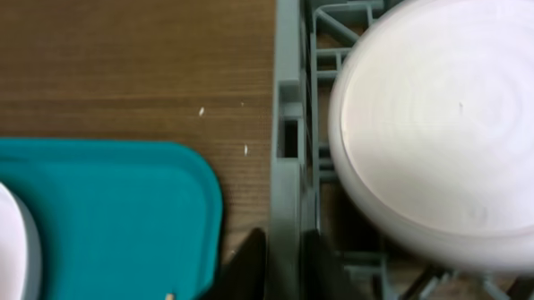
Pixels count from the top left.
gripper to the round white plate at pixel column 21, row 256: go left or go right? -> Left.
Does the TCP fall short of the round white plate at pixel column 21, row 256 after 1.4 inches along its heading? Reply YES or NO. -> YES.
